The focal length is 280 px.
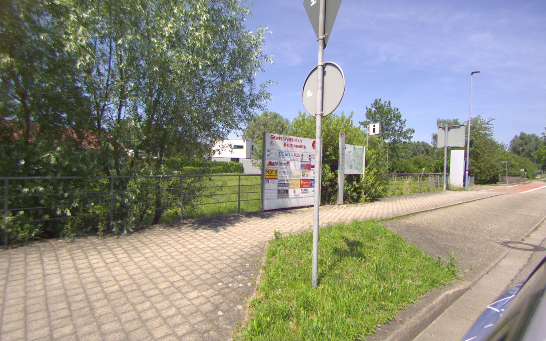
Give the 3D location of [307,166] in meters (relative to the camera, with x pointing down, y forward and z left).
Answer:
(-0.01, 8.75, -1.17)

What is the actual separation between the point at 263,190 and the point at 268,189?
15 cm

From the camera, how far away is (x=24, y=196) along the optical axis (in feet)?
14.7

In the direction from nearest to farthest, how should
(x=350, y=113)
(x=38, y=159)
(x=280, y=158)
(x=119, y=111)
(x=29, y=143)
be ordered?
(x=38, y=159) < (x=29, y=143) < (x=119, y=111) < (x=280, y=158) < (x=350, y=113)

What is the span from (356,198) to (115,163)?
26.7 feet

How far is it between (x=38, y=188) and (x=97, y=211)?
1023mm

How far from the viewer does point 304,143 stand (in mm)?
8670

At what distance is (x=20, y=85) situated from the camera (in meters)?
4.37

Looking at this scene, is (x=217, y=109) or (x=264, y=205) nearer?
(x=217, y=109)

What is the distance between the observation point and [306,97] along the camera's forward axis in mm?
3389

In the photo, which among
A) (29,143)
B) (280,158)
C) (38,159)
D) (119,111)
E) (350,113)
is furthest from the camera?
(350,113)

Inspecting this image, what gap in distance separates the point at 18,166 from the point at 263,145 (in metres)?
5.02

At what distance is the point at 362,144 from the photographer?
10513mm

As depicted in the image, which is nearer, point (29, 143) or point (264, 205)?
point (29, 143)

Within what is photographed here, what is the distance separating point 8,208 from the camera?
4.69 meters

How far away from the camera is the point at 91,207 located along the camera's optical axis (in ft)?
18.4

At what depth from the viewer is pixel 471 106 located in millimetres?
19996

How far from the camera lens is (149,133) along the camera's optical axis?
6243 mm

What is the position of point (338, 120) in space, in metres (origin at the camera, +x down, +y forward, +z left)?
(-1.84, 11.44, -2.82)

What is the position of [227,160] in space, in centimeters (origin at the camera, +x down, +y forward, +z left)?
(-122, 5460, 814)

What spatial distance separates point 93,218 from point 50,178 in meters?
1.00

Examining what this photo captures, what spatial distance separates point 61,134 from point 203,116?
2674mm

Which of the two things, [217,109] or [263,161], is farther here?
[263,161]
